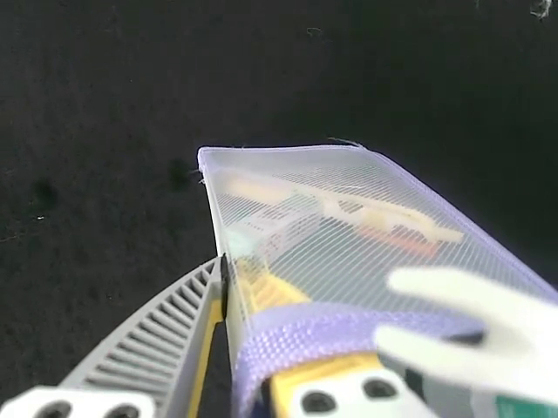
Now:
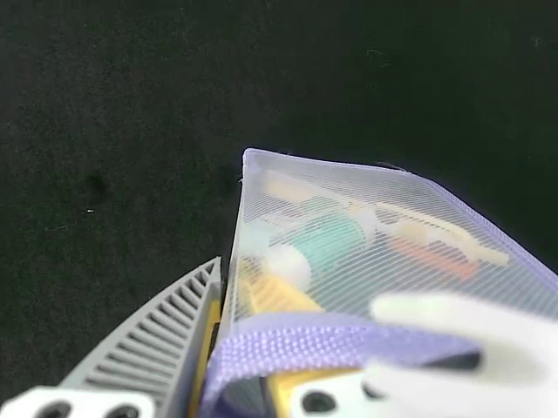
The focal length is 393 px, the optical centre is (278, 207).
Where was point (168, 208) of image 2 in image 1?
[121, 208]
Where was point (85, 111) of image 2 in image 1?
[25, 118]
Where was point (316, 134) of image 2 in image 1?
[263, 120]
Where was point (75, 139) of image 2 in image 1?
[18, 148]
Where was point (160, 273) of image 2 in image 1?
[119, 274]
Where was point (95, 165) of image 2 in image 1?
[41, 171]
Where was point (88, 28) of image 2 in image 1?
[21, 34]
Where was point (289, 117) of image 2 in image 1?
[234, 105]
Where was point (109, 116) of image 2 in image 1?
[51, 121]
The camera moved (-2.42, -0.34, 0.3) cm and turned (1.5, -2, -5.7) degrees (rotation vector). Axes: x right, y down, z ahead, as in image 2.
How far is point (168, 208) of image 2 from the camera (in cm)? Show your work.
In image 1: (121, 208)
Lens distortion: small
With the camera's turn undone = (121, 208) rotated by (-1.5, 2, 5.7) degrees = (137, 203)
Disparity in x = 137 − 168 = -31 px
Pixels from centre = 137 − 278 = -141 px
Depth = (focal length × move right − pixels from centre × move ahead) ÷ disparity = (393 × (-2.42) − (-141) × 0.3) ÷ (-31) = (-951.06 − (-42.3)) ÷ (-31) = -908.76 ÷ (-31) = 29.3 cm
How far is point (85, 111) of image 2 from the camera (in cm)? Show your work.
In image 1: (25, 118)
Lens distortion: small
With the camera's turn undone = (25, 118) rotated by (-1.5, 2, 5.7) degrees = (55, 107)
Disparity in x = 55 − 85 = -30 px
Pixels from centre = 55 − 278 = -223 px
Depth = (focal length × move right − pixels from centre × move ahead) ÷ disparity = (393 × (-2.42) − (-223) × 0.3) ÷ (-30) = (-951.06 − (-66.9)) ÷ (-30) = -884.16 ÷ (-30) = 29.5 cm
